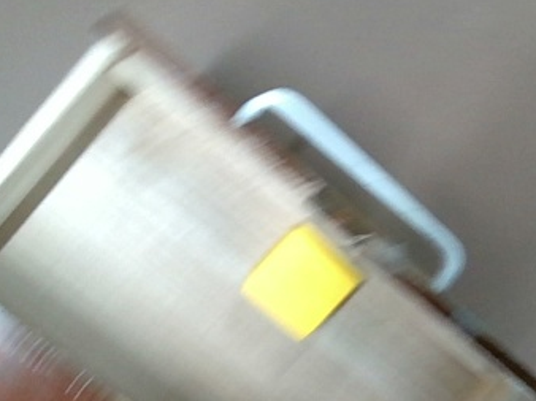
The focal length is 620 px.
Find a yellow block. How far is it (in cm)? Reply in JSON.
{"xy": [298, 284], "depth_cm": 37.6}
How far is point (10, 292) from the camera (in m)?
0.379
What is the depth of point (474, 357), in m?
0.400
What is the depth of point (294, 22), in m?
0.502
